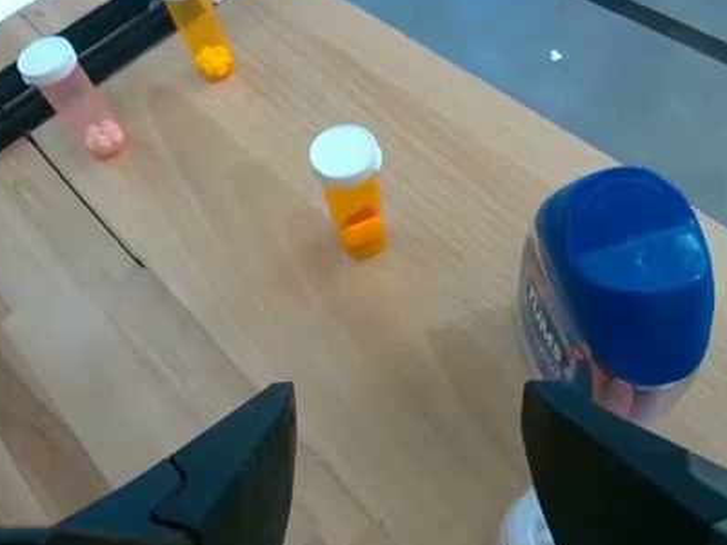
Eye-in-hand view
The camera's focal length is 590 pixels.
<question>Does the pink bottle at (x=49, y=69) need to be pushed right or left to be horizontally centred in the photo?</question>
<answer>right</answer>
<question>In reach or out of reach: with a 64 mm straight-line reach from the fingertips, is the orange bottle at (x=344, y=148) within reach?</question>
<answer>No.</answer>
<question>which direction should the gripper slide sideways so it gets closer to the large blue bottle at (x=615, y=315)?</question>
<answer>right</answer>
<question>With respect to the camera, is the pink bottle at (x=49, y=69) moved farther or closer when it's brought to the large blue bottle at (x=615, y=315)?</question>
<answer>closer</answer>
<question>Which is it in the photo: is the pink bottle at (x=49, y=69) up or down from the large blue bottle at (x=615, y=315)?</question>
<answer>up</answer>
